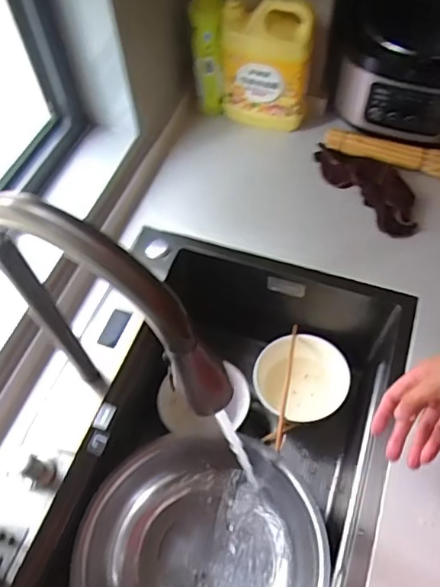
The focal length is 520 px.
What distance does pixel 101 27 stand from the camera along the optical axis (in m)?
0.718

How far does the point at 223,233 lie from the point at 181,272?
0.096 metres

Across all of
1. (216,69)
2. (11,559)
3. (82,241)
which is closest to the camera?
(82,241)

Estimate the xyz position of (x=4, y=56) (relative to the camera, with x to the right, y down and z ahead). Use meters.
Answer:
(-0.300, -0.330, 0.748)

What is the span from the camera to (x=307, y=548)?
69.1 centimetres

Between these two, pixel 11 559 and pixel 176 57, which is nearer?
pixel 11 559

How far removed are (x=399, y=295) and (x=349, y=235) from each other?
0.126 metres

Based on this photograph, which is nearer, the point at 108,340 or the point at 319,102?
the point at 108,340

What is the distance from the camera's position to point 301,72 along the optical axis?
0.831 meters

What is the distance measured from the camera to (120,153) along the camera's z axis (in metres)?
0.867

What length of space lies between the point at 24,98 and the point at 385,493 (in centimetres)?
73.9

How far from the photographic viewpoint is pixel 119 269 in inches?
14.22

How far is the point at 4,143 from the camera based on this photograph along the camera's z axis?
0.835 metres

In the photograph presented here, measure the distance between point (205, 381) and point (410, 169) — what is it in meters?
0.609

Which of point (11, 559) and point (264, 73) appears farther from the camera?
point (264, 73)

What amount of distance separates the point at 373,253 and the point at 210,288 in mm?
267

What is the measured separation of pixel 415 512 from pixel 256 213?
49.0 cm

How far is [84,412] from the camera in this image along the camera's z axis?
697 mm

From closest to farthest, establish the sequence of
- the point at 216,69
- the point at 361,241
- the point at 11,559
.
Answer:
1. the point at 11,559
2. the point at 361,241
3. the point at 216,69

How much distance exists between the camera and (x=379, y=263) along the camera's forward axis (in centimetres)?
77.5

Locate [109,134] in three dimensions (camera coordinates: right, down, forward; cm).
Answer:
(-17.5, -25.3, 84.4)

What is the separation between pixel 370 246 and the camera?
800 millimetres

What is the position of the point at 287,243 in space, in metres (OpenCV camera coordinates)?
(0.106, -0.077, 0.809)
